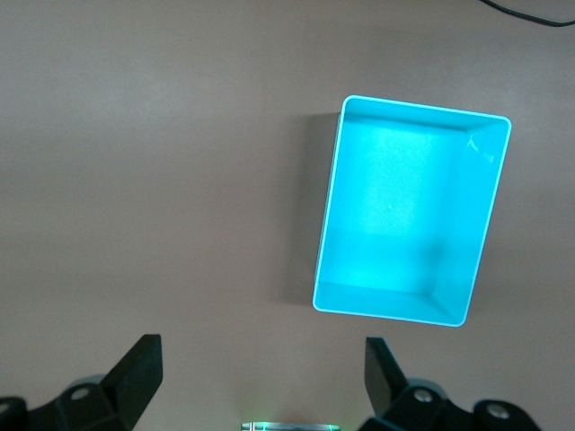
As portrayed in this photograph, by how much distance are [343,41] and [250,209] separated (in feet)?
1.04

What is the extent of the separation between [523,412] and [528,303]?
2.221 ft

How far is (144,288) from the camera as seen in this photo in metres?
0.64

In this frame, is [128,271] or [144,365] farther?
[128,271]

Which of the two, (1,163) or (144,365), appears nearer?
(144,365)

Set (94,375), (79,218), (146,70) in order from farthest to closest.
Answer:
(94,375) > (79,218) > (146,70)

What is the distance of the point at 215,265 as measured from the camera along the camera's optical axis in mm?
628

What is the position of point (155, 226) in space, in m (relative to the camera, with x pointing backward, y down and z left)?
(-0.615, 0.017, 0.237)

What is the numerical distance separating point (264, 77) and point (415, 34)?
0.839ft

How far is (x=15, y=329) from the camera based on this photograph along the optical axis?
2.125 ft

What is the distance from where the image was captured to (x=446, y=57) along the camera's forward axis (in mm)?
569

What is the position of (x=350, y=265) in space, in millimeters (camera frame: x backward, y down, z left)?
(-632, 88, -111)

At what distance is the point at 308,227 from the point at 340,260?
0.09 meters

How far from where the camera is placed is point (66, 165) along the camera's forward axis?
1.954 feet

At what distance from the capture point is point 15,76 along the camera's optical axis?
1.869 feet

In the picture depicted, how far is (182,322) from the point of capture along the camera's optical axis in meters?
0.65

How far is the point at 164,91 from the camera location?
1.886ft
